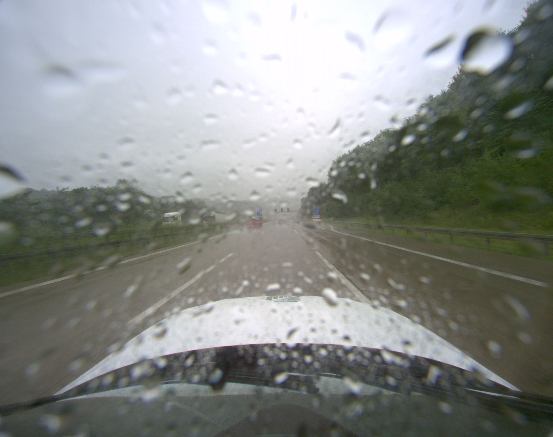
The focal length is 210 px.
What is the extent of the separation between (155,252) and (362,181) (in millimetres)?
53012

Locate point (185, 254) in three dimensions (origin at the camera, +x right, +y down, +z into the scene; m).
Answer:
(-4.26, 1.62, 9.24)

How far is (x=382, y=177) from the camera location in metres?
40.1

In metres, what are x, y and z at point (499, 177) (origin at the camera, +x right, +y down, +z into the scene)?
(15.33, -2.73, 14.48)

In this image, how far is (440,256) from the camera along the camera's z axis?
749 cm

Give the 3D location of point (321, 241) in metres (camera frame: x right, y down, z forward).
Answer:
(15.26, 8.74, 76.39)

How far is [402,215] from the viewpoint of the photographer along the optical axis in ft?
80.5

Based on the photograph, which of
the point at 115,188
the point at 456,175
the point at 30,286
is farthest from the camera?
the point at 115,188

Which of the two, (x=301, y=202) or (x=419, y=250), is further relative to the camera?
(x=301, y=202)

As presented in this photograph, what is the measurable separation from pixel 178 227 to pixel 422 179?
26281 mm

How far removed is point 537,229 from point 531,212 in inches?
100

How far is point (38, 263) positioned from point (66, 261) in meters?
0.79

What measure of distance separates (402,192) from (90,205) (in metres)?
45.2

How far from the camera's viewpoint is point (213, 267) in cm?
661

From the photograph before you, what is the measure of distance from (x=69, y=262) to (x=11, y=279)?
153cm

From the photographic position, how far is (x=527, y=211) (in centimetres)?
1337

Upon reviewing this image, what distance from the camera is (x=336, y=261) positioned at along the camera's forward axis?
7.04 m

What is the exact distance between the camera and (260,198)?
77.6 metres

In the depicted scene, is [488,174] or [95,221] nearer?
[488,174]

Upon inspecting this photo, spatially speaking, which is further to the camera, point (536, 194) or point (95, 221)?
point (95, 221)

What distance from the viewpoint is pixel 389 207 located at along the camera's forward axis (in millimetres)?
26417

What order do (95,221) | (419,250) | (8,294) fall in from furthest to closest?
(95,221)
(419,250)
(8,294)

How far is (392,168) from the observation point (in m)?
35.7
